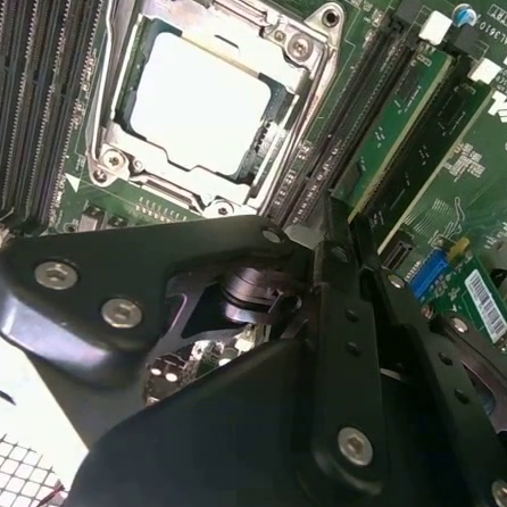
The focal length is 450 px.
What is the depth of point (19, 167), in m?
0.181
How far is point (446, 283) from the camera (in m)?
0.180
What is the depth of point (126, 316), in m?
0.073
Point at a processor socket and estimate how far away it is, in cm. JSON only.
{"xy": [214, 98], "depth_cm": 15.9}
